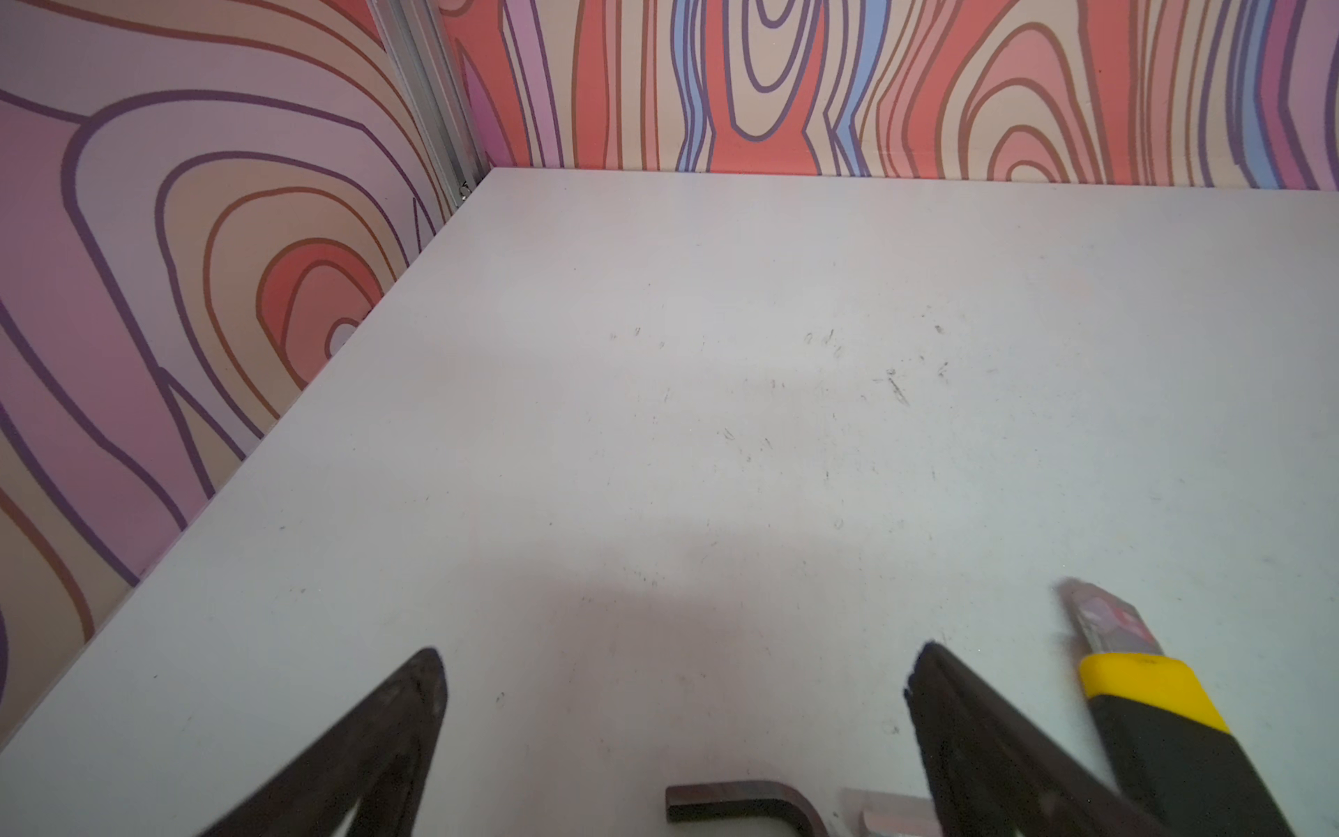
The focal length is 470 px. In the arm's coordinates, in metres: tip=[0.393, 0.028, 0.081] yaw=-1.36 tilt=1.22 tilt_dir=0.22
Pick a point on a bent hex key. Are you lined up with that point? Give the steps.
Bent hex key: pixel (753, 801)
Spot straight below the gripper: (678, 752)
Gap right in the picture ≈ 0.021 m
Gap up in the picture ≈ -0.012 m
Picture right, in the arm's axes = (cos(yaw), sin(yaw)) = (cos(-1.36), sin(-1.36)) = (0.209, -0.978)
Picture up, in the arm's axes = (-sin(yaw), cos(yaw)) = (0.978, 0.209)
Move = gap right × picture right + gap up × picture up = 0.021 × (0.209, -0.978) + (-0.012) × (0.978, 0.209) = (-0.007, -0.023) m
Target = tip + move = (0.393, 0.028) + (-0.007, -0.023) = (0.386, 0.005) m
Length of the move = √((-0.007)² + (-0.023)²) = 0.024 m
Lined up (within 0.02 m)? 0.024 ≥ 0.02, so no
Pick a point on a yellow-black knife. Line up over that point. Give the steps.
Yellow-black knife: pixel (1151, 724)
Spot straight below the gripper: (678, 752)
Gap right in the picture ≈ 0.134 m
Gap up in the picture ≈ 0.001 m
Picture right, in the arm's axes = (cos(yaw), sin(yaw)) = (cos(-1.36), sin(-1.36)) = (0.209, -0.978)
Picture up, in the arm's axes = (-sin(yaw), cos(yaw)) = (0.978, 0.209)
Move = gap right × picture right + gap up × picture up = 0.134 × (0.209, -0.978) + 0.001 × (0.978, 0.209) = (0.029, -0.131) m
Target = tip + move = (0.393, 0.028) + (0.029, -0.131) = (0.422, -0.103) m
Length of the move = √(0.029² + (-0.131)²) = 0.134 m
Already lined up (within 0.02 m)? 0.134 ≥ 0.02, so no
